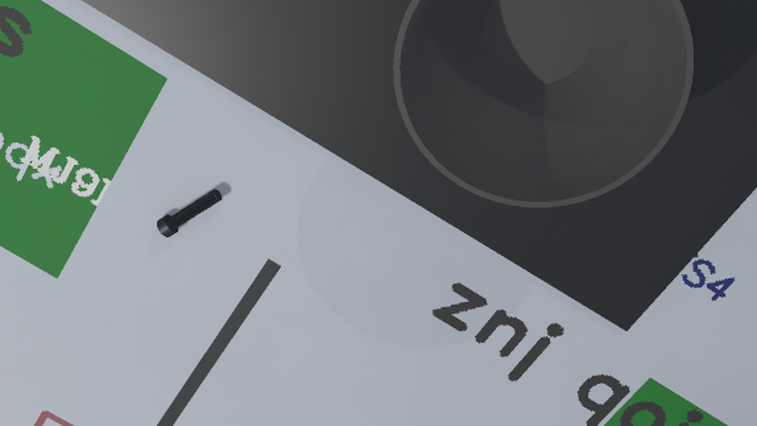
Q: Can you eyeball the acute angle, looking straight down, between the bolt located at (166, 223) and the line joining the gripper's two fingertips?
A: 34 degrees.
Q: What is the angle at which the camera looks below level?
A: 63 degrees.
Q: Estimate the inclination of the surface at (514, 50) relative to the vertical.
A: 90 degrees.
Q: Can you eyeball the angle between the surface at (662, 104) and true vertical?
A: 21 degrees.
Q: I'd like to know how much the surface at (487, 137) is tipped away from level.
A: 59 degrees.
